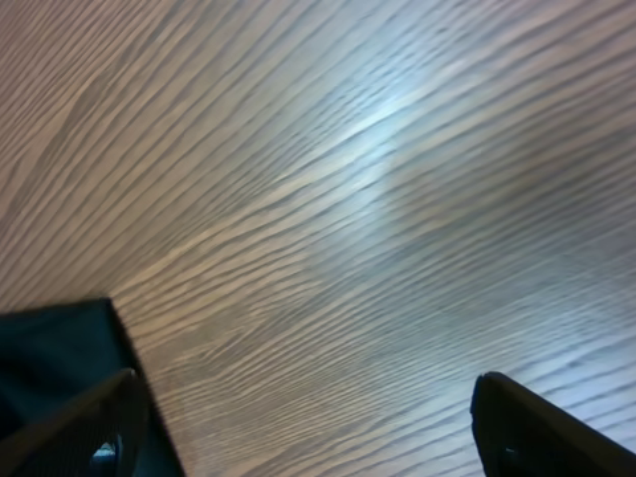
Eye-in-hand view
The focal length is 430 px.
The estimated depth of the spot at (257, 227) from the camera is 26.9 centimeters.
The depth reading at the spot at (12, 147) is 30.9 centimeters.
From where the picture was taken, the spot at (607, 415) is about 23.9 centimeters away.
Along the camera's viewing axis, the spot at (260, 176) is 25.9 centimeters out.
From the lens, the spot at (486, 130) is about 21.7 centimeters away.
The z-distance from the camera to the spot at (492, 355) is 24.9 centimeters.
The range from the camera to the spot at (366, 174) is 24.1 centimeters.
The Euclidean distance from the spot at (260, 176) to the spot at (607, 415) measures 23.8 centimeters.
